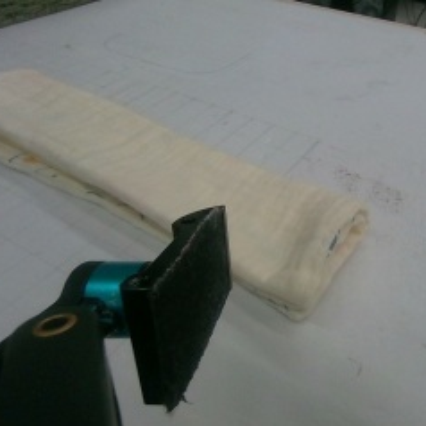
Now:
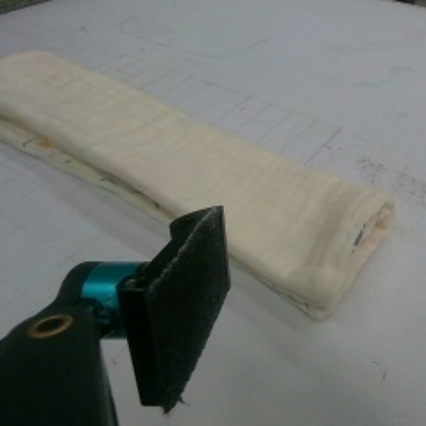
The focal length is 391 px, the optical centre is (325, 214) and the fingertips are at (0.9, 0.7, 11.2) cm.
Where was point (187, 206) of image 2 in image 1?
[171, 216]
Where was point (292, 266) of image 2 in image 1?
[272, 270]
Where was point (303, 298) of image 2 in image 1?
[282, 300]
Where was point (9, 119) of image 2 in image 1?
out of view
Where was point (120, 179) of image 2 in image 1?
[106, 192]
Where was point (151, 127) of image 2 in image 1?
[136, 142]
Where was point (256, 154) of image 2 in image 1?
[238, 166]
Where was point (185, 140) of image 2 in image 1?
[169, 154]
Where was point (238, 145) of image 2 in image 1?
[221, 158]
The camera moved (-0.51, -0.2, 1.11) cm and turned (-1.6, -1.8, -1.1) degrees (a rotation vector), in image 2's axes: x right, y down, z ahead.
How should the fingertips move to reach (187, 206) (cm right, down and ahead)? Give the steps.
Same point in image 1: (171, 216)
Lens distortion: small
With the camera's turn undone = (171, 216) rotated by (1.6, 1.8, 1.1) degrees = (185, 202)
Shift in y = 202 − 206 = -4 px, too small to triangulate
Depth by eye ≈ 18.5 cm
Right of the camera = (x − centre x) × depth ÷ focal length = (187 − 325) × 18.5 ÷ 391 = -6.5 cm
Down from the camera = (y − centre y) × depth ÷ focal length = (206 − 214) × 18.5 ÷ 391 = -0.4 cm
From the fingertips = (right, down, depth) − fingertips = (-6.5, -0.4, 18.5) − (0.9, 0.7, 11.2) = (-7.4, -1.1, 7.3) cm
Between the fingers? no
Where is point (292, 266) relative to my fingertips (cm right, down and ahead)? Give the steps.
Same point in image 1: (272, 270)
Lens distortion: small
With the camera's turn undone = (272, 270) rotated by (1.6, 1.8, 1.1) degrees = (284, 258)
Shift in x = 284 − 292 = -8 px, too small to triangulate
Depth by eye ≈ 16.7 cm
Right of the camera = (x − centre x) × depth ÷ focal length = (292 − 325) × 16.7 ÷ 391 = -1.4 cm
Down from the camera = (y − centre y) × depth ÷ focal length = (266 − 214) × 16.7 ÷ 391 = 2.2 cm
From the fingertips = (right, down, depth) − fingertips = (-1.4, 2.2, 16.7) − (0.9, 0.7, 11.2) = (-2.3, 1.5, 5.5) cm
Between the fingers? no
